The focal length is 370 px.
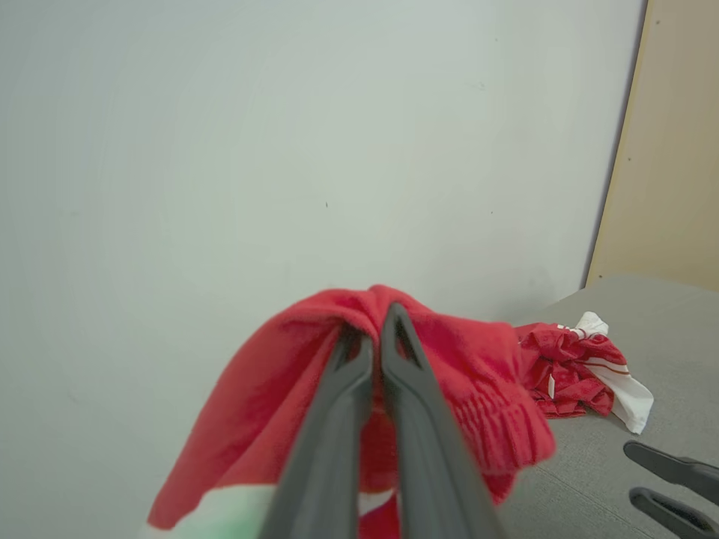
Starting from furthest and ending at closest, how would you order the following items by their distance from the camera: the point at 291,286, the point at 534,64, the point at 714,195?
the point at 714,195 > the point at 534,64 > the point at 291,286

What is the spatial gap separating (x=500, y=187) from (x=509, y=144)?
11.3cm

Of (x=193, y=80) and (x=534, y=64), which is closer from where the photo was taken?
(x=193, y=80)

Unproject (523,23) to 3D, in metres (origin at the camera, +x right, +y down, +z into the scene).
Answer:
(0.403, -0.607, 0.893)

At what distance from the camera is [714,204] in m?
1.140

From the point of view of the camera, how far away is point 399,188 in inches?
30.50

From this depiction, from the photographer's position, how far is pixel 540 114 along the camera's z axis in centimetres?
102.7

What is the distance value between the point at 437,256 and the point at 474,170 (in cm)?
23.5

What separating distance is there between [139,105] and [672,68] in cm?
150.3

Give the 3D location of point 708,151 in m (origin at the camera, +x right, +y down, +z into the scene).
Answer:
(1.126, -0.383, 1.116)

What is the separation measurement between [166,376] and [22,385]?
16.9cm

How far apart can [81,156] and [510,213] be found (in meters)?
1.016

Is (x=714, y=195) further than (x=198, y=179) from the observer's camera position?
Yes

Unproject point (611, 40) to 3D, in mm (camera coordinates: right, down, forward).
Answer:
(830, -756, 1173)

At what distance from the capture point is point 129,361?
511 millimetres

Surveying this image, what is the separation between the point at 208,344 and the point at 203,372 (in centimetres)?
4.8

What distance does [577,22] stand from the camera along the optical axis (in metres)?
1.012

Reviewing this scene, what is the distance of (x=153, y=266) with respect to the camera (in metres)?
0.508

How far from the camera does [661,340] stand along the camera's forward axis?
654mm

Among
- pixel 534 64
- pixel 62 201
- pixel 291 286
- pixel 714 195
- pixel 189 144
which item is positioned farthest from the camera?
pixel 714 195

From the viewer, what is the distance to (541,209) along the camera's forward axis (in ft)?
3.957

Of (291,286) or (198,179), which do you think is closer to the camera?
(198,179)

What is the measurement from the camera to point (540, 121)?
1036 millimetres
